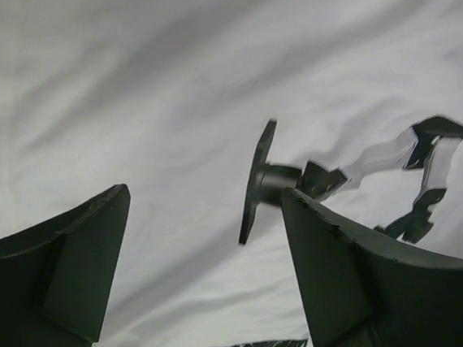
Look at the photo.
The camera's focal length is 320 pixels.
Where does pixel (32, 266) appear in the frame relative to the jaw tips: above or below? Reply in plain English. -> In the frame, pixel (32, 266) is below the jaw tips.
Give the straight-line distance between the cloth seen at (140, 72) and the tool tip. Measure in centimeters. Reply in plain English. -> 9.6 cm from the fingertips.
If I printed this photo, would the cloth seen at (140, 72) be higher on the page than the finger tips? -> Yes.
